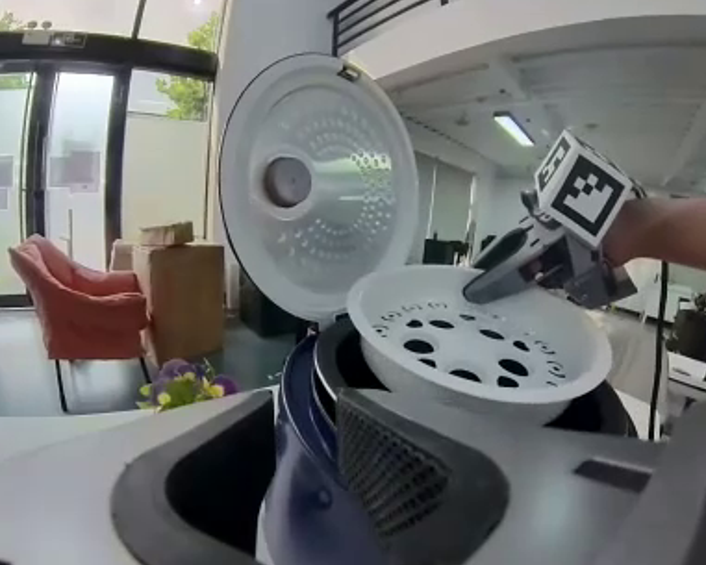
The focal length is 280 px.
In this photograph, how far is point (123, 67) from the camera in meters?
1.629

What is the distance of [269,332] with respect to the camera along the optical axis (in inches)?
88.90

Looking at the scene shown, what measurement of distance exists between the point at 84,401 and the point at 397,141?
1.879 metres

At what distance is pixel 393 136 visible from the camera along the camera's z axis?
31.4cm

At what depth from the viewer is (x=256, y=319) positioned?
7.370ft

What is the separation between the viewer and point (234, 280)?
2.564 metres

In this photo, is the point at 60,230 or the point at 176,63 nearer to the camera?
the point at 60,230

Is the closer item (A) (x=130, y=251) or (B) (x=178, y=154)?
(A) (x=130, y=251)

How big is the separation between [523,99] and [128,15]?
13.520ft

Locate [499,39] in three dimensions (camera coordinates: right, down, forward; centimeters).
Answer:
(106.7, -158.1, 142.8)

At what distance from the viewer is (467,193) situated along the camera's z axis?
18.886 ft

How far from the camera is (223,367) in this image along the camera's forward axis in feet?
5.671

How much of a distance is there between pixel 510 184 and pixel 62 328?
7.036 metres

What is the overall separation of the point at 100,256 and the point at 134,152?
1.092 meters

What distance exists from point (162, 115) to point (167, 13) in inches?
46.57

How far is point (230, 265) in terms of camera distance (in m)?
2.622

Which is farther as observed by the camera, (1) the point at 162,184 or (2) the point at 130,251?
(1) the point at 162,184

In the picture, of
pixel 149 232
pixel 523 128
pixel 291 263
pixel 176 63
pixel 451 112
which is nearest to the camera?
pixel 291 263

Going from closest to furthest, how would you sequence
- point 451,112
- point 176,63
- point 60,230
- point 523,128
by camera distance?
1. point 60,230
2. point 176,63
3. point 523,128
4. point 451,112

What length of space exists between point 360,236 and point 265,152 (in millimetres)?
140

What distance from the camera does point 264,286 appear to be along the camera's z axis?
8.53 inches

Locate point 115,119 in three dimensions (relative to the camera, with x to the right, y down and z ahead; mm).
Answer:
(-2184, -1523, 1770)

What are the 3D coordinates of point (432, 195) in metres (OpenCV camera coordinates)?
(1.477, -1.553, 4.931)
